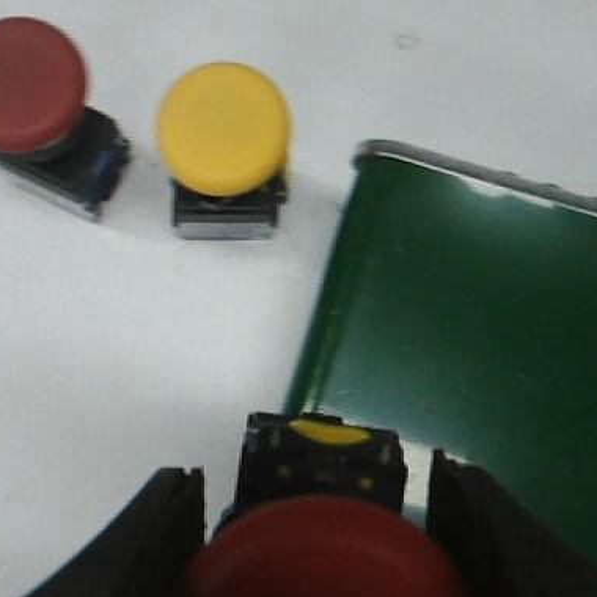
<question>Gust hitting the red button at x=16, y=77 on its outward-facing side: would it move right or left in the photo?
(A) right (B) left</question>
<answer>(A) right</answer>
<question>Would nudging the yellow button at x=225, y=117 leftward in the camera's view give it more room from the red button at x=16, y=77?
(A) no (B) yes</question>
<answer>(A) no</answer>
